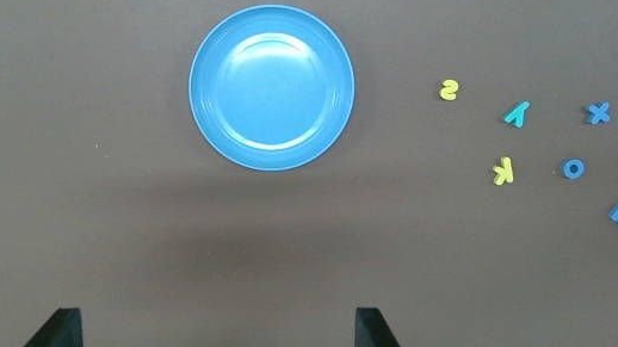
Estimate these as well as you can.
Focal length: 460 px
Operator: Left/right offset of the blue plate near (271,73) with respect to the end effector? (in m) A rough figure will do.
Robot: 0.04 right
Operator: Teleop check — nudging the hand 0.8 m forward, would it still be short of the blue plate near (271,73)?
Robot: no
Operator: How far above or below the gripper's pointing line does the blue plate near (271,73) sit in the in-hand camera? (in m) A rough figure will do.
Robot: 0.11 up
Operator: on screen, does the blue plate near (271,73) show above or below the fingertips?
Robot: above
